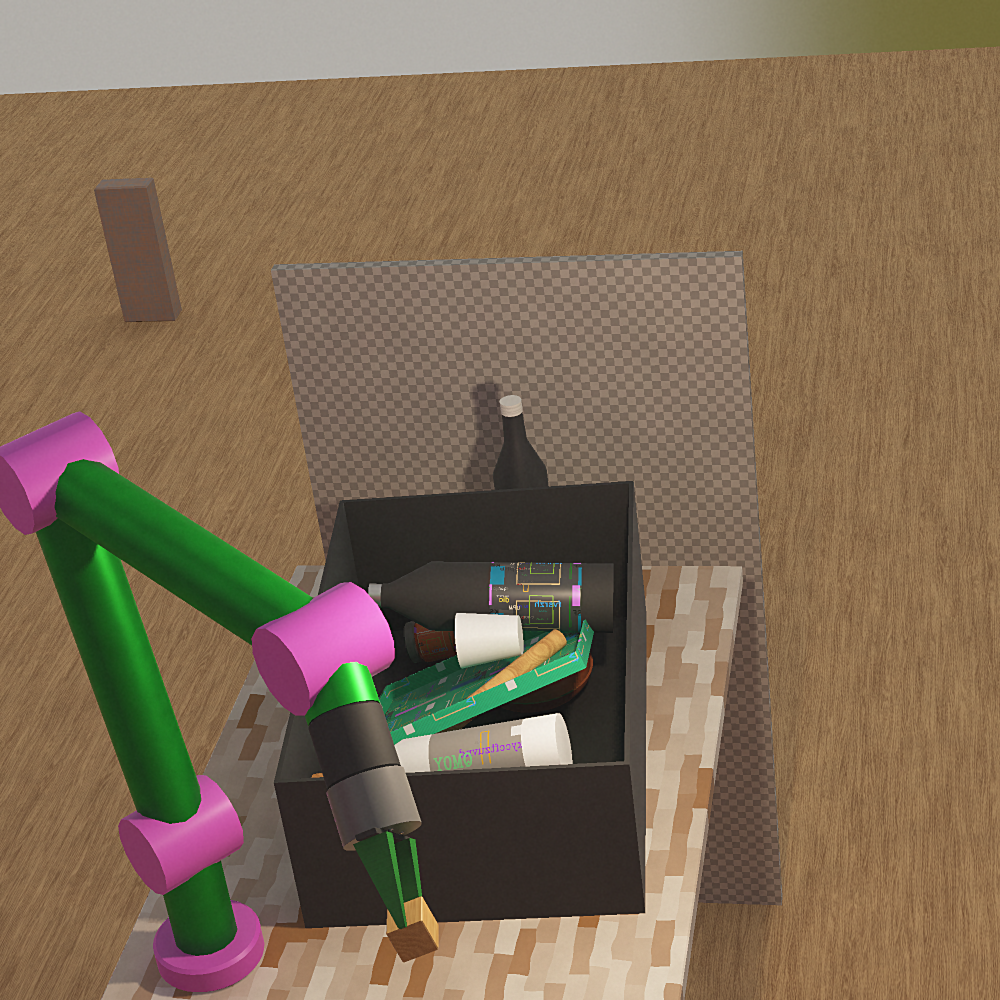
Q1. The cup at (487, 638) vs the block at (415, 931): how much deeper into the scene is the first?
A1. 0.63m.

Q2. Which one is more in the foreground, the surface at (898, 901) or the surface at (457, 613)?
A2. The surface at (457, 613).

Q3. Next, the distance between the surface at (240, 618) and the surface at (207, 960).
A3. 0.54m.

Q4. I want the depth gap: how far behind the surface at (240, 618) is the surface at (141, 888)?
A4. 1.73m.

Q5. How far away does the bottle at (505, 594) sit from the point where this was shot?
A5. 2.68m.

